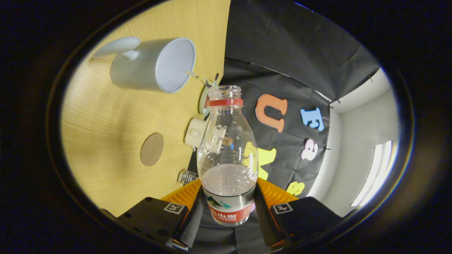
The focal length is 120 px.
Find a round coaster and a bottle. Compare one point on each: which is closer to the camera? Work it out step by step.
Round coaster: pixel (152, 149), depth ≈ 26.8 cm
Bottle: pixel (227, 155), depth ≈ 9.1 cm
Comparison: 9.1 < 26.8
Answer: bottle
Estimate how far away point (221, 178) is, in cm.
9.1
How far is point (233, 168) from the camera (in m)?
0.090
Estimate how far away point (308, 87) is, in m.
1.012
